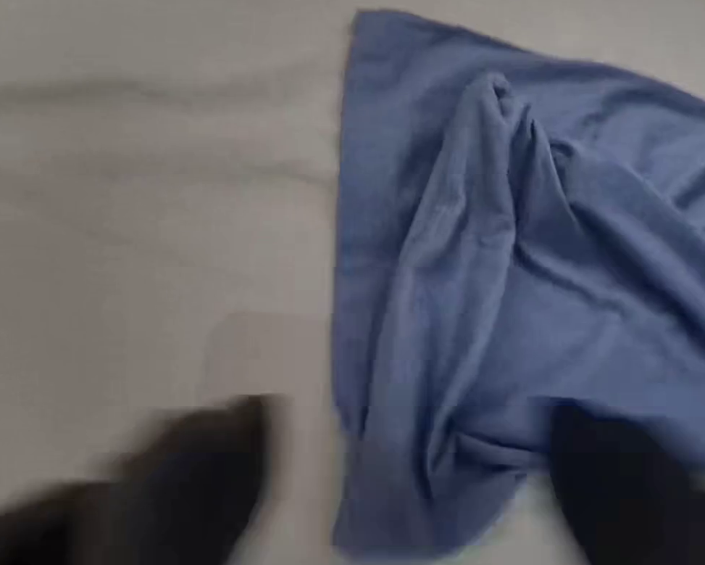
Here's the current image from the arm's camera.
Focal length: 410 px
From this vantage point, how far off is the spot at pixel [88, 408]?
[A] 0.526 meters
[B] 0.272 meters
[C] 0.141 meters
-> C
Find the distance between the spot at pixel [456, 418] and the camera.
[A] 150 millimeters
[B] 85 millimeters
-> A
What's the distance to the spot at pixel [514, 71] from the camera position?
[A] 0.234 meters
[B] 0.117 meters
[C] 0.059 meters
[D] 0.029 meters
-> A
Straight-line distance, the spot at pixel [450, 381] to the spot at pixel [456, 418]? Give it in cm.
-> 1.5 centimeters.
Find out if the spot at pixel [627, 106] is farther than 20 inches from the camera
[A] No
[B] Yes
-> A
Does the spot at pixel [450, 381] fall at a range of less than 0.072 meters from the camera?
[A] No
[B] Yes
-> A
